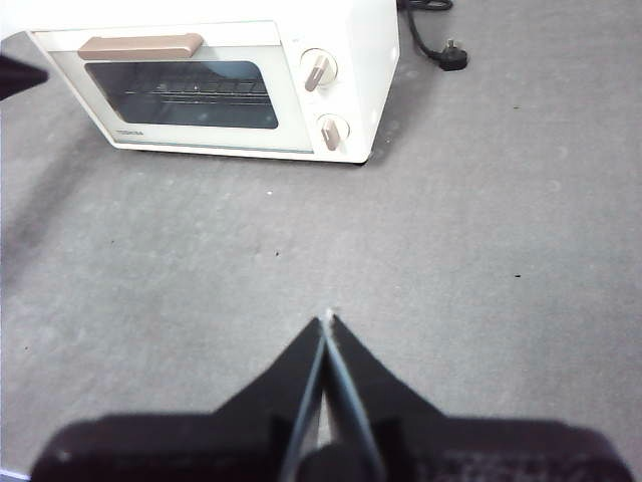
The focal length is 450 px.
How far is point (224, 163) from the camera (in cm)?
60.8
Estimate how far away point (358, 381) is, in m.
0.09
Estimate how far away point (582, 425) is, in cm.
35.3
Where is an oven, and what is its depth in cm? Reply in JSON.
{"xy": [300, 111], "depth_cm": 48.6}
